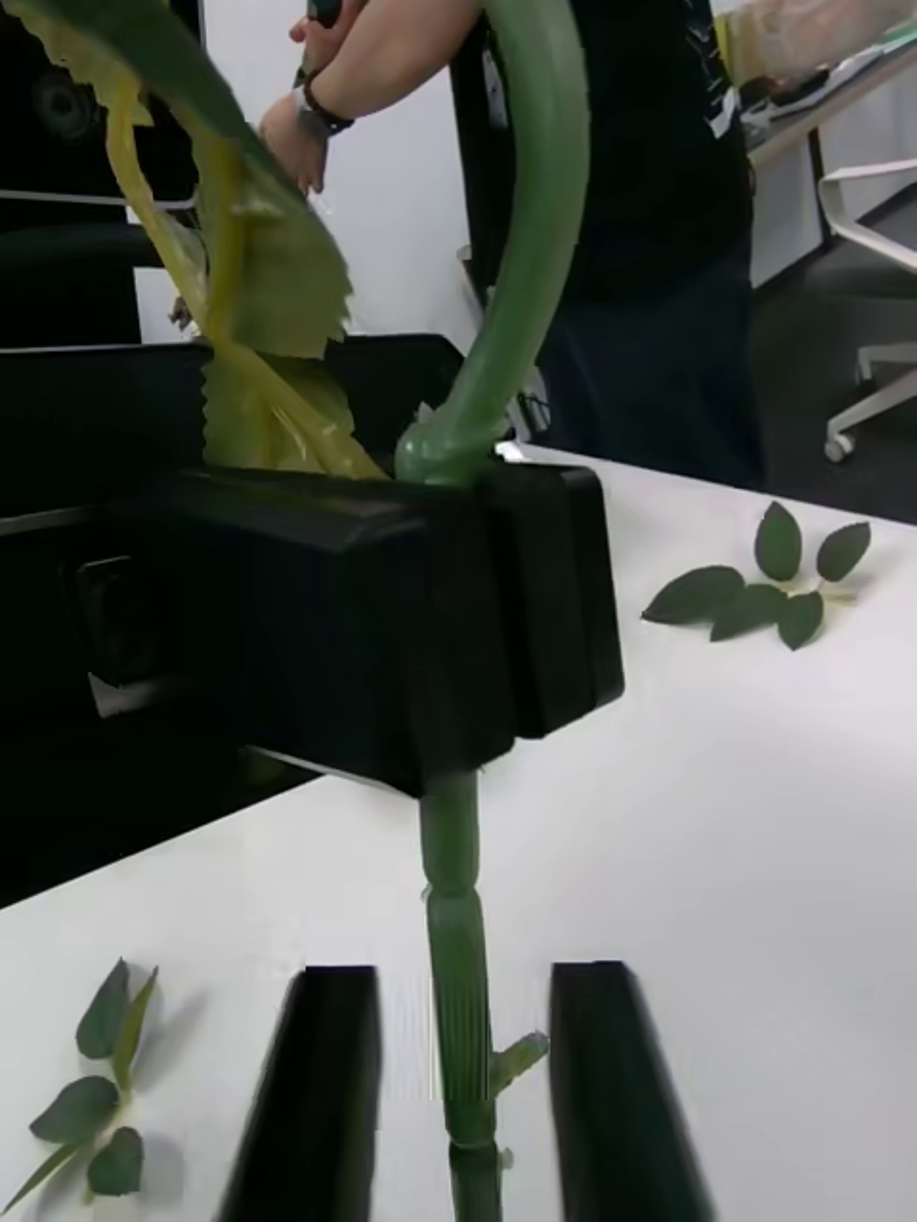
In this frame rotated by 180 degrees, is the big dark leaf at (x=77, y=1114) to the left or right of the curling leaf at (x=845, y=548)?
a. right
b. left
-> a
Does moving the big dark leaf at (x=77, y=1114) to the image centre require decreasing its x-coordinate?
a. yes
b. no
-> b
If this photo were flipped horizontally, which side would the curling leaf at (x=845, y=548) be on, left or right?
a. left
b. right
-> a
